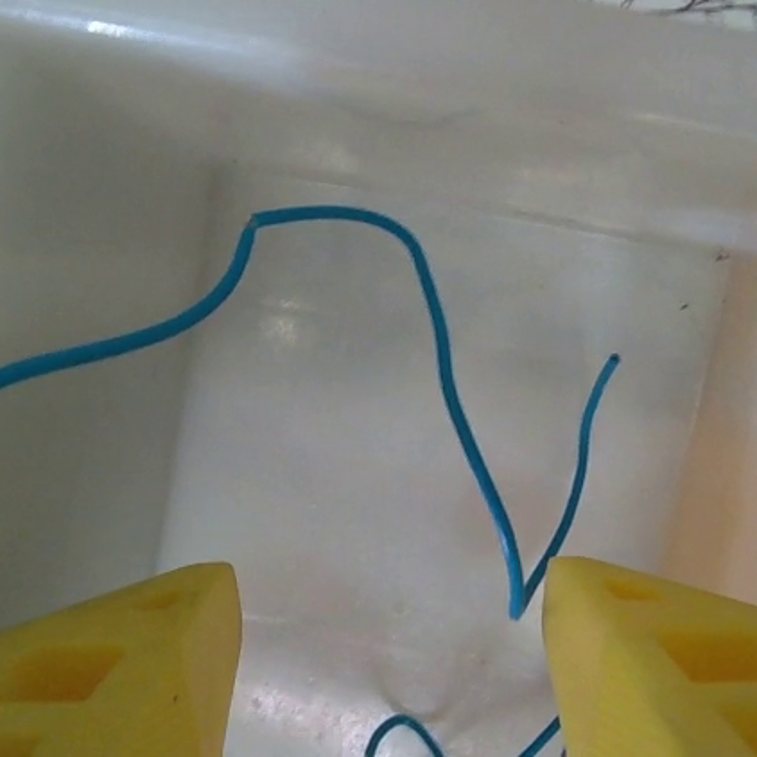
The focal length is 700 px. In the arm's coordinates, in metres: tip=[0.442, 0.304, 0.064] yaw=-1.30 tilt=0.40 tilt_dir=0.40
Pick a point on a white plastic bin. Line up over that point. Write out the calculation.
White plastic bin: at (273, 433)
Going straight down, the gripper lands at: (400, 500)
Error right in the picture ≈ -0.025 m
Error up in the picture ≈ 0.013 m
Picture right, in the arm's axes = (cos(yaw), sin(yaw)) = (cos(-1.30), sin(-1.30)) = (0.267, -0.964)
Picture up, in the arm's axes = (-sin(yaw), cos(yaw)) = (0.964, 0.267)
Move = error right × picture right + error up × picture up = -0.025 × (0.267, -0.964) + 0.013 × (0.964, 0.267) = (0.006, 0.028) m
Target = tip + move = (0.442, 0.304) + (0.006, 0.028) = (0.448, 0.332) m
Distance to move = √(0.006² + 0.028²) = 0.029 m
Lined up before the move (within 0.02 m)? 0.029 ≥ 0.02, so no
